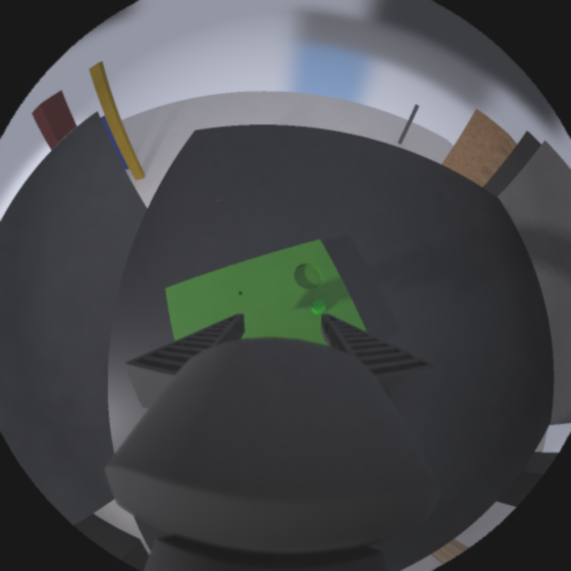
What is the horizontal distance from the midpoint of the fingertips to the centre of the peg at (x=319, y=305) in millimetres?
43 mm

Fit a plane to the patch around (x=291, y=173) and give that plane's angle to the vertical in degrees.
90 deg

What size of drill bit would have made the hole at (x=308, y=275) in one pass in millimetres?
31 mm

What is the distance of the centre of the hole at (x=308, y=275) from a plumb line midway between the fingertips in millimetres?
64 mm

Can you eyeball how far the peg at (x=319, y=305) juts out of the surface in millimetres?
7 mm

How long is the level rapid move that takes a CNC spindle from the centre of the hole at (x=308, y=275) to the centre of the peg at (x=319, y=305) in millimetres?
36 mm

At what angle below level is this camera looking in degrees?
67 deg

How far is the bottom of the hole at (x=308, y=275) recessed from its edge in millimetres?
6 mm

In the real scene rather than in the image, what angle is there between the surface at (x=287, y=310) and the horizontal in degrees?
0 deg

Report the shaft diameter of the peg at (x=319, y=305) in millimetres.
13 mm

